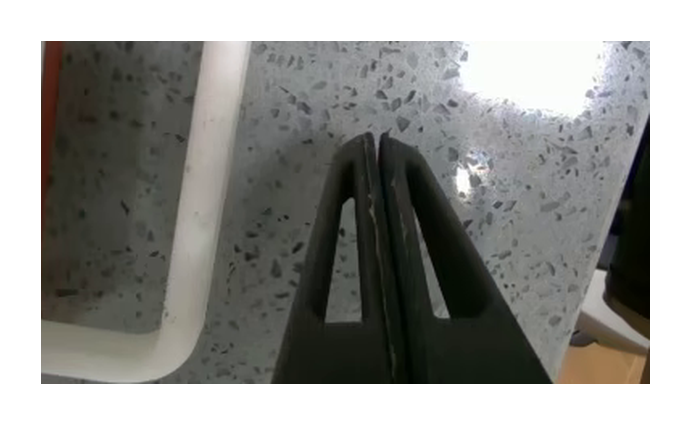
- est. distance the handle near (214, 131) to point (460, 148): 2.8 inches.
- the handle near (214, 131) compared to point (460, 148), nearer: The handle near (214, 131).
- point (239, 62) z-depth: 4.4 inches.
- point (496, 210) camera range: 6.1 inches.
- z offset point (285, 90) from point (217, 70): 1.3 inches.
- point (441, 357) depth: 2.8 inches.
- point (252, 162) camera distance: 5.8 inches.
